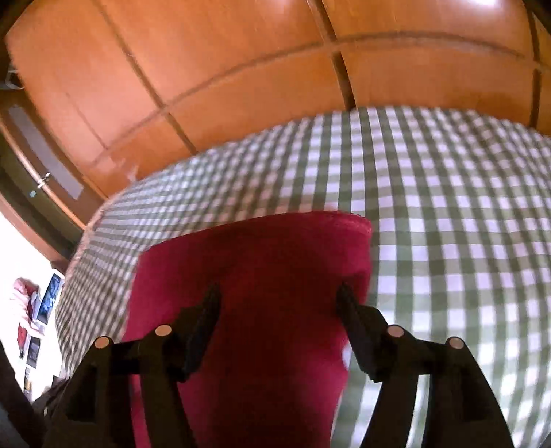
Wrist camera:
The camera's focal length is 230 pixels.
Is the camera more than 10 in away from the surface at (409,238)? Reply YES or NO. NO
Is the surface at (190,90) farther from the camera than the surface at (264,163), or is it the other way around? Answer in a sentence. That's the surface at (190,90).
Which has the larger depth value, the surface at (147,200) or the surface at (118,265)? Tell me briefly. the surface at (147,200)
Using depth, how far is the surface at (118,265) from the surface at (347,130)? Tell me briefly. Best guess: 15.3 in.
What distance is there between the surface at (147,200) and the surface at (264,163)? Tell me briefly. About 10.0 in.
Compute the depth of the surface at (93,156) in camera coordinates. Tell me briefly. About 25.2 in.
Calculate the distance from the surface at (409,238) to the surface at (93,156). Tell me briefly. Roughly 39.5 in in a straight line.
